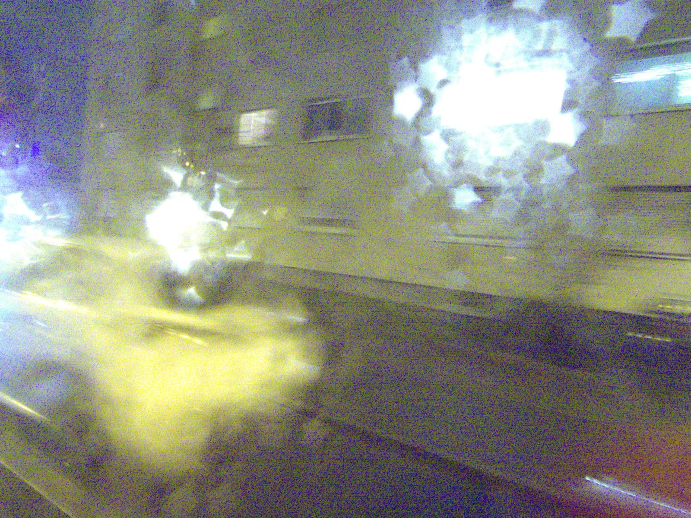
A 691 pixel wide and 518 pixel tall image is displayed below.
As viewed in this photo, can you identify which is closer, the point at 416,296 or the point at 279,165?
the point at 416,296

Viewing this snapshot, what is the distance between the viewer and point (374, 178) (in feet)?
40.3

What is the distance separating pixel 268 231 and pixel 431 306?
630 centimetres

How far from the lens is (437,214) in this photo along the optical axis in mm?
11232

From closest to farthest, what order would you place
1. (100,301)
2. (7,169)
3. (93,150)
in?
(100,301)
(7,169)
(93,150)

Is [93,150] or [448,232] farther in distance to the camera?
[93,150]

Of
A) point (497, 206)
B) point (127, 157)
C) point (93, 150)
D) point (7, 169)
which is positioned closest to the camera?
point (7, 169)

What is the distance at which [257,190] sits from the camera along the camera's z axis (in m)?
15.2

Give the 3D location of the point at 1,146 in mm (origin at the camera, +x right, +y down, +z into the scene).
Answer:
(-5023, -1579, 6224)

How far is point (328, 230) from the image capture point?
13.4 meters

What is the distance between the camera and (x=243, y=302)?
2.94 m

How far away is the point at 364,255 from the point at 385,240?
2.59 feet

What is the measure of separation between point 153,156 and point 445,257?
1413 centimetres

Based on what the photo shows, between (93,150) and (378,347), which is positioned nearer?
(378,347)

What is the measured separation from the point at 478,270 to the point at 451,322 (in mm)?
2067

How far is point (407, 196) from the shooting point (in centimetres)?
1165

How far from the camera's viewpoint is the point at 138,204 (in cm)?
1945

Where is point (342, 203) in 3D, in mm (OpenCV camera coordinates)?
(-105, -1636, 13113)

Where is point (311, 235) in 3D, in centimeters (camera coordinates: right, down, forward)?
(-106, -71, 1345)

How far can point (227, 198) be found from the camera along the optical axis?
52.0 ft

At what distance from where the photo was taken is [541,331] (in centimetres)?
674

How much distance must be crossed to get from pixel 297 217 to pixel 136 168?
9975 mm

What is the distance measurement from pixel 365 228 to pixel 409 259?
1.66 metres
